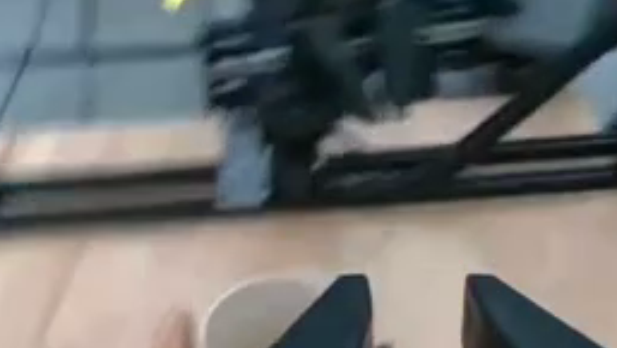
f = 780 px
I'd like the distance from the camera to the point at 390,154. In cm, please. Tell me briefly.
=> Estimated at 88.6 cm.
For this photo, is the point at 135,46 or the point at 375,61 closer to the camera? Answer in a sentence.
=> The point at 375,61 sits closer.
Say the depth of the point at 190,126. In cm, please. Tell me briefly.
=> Somewhere near 97.6 cm.
